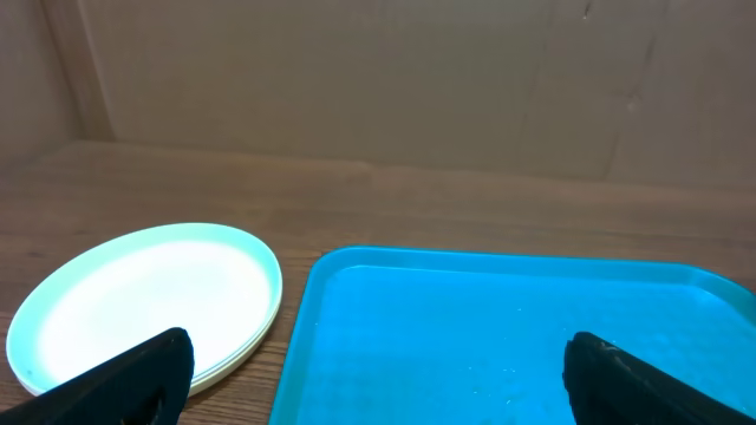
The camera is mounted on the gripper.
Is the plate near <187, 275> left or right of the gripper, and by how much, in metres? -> left by 0.179
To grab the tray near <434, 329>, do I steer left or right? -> right
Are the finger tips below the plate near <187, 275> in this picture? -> yes
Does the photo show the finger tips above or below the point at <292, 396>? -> above
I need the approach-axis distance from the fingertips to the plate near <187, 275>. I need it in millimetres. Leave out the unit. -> 220
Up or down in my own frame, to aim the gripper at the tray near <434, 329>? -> down
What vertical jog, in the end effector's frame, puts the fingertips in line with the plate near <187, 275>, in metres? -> down by 0.135
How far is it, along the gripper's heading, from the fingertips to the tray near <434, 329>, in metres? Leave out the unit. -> 0.168
